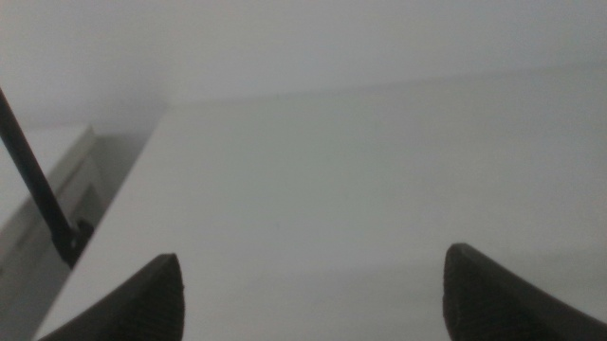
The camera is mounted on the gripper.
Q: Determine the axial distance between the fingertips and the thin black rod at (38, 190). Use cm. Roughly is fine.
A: About 30 cm.
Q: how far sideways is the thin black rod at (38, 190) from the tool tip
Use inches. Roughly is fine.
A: 11 in to the left.
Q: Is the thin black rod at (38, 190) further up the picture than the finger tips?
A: Yes.
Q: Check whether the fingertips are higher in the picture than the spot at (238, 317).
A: Yes.
